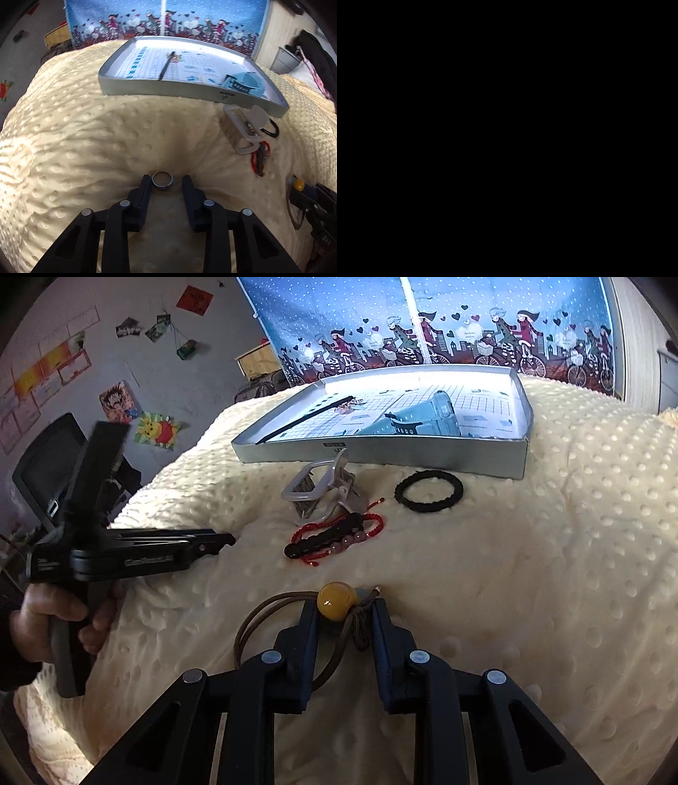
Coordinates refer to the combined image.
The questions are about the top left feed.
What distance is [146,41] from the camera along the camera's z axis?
0.27 meters

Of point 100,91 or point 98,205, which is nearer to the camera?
point 98,205

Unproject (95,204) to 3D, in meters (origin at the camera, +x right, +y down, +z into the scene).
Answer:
(-0.056, 0.046, 0.083)

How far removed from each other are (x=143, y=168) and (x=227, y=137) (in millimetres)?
105

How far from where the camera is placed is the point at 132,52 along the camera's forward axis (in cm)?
25.1

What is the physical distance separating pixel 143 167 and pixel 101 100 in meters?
0.11

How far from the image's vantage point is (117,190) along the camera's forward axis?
0.10m

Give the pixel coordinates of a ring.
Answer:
(162, 180)

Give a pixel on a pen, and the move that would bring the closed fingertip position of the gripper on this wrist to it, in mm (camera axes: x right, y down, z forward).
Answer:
(166, 66), offset (1, -193, 90)

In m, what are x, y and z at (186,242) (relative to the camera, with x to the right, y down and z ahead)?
(0.015, 0.073, 0.077)

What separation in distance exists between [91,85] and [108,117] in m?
0.09

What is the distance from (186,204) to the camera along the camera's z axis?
0.279 ft

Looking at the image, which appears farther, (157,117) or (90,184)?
(157,117)

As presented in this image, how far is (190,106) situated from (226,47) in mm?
307

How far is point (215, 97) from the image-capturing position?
0.17 m

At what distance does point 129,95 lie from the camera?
165 mm

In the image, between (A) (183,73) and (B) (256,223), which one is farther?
(A) (183,73)

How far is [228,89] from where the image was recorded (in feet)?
0.49

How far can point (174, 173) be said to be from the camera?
123mm
